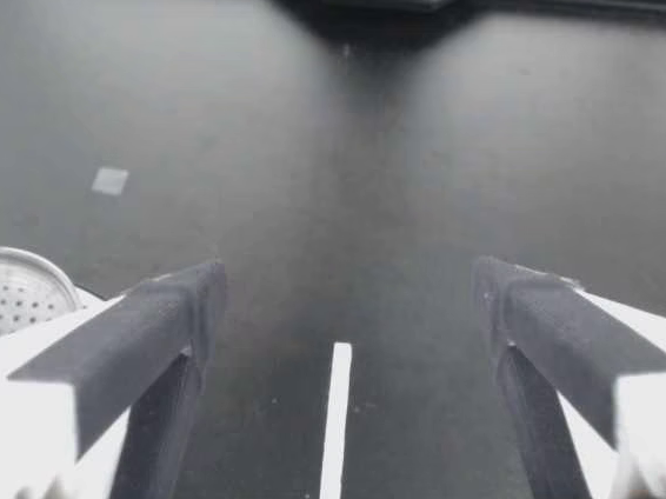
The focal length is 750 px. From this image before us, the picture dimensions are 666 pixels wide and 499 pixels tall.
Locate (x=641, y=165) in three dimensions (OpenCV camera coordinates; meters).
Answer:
(0.193, -0.053, 0.465)

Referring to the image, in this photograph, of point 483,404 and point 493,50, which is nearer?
point 483,404

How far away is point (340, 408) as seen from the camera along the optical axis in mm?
377

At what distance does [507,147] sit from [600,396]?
1.356ft

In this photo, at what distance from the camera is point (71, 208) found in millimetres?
435

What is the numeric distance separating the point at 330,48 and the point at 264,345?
0.727 ft

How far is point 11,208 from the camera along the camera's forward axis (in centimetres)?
43.4

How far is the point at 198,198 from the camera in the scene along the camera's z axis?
44.1 cm

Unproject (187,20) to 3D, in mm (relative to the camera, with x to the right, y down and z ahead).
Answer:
(-100, -158, 518)

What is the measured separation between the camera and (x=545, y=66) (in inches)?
19.96

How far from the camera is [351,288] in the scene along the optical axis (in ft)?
1.353

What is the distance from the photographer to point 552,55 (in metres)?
0.512

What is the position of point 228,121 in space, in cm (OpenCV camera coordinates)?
(-6.5, -8.0, 47.2)

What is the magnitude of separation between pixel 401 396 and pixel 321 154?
16.0 cm

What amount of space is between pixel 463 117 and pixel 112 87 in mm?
226

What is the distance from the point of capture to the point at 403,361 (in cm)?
39.1

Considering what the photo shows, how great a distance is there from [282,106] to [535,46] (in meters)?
0.184

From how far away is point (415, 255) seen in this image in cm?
42.5

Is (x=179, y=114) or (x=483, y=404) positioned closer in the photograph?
(x=483, y=404)

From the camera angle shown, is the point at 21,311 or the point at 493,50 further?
the point at 493,50

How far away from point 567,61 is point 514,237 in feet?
0.506
